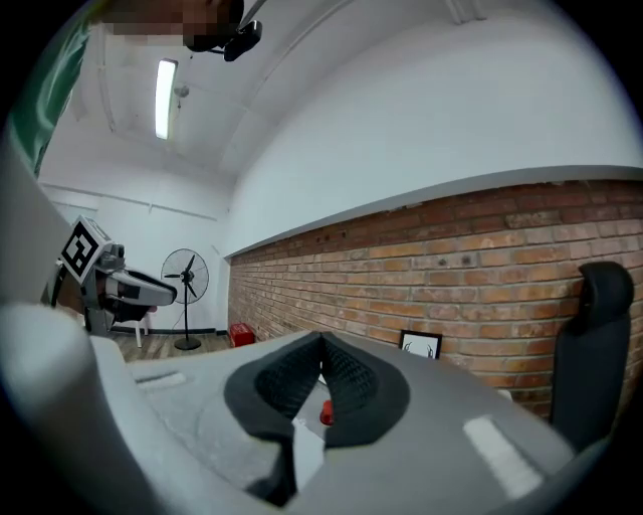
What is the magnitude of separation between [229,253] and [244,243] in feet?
2.406

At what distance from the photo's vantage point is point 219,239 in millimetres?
2499

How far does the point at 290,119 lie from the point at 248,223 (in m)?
1.286

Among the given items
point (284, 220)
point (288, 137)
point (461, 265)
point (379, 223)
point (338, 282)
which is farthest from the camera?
point (288, 137)

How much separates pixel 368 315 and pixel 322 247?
462 millimetres

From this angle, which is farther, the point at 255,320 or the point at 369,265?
the point at 255,320

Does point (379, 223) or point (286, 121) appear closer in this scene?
point (379, 223)

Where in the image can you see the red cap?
(327,410)

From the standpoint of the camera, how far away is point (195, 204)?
7.245 feet

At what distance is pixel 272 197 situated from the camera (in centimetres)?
119.6

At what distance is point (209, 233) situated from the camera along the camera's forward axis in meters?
2.378

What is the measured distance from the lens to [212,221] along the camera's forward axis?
2426 millimetres

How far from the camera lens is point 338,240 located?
2.702 feet

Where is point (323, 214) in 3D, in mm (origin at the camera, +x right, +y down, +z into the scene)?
(2, -204, 724)

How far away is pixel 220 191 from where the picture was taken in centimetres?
253.3

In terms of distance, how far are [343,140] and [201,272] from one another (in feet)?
7.602

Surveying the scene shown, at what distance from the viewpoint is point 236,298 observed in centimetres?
202.2

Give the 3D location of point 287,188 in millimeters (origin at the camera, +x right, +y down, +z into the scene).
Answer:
(-252, -493, 1031)
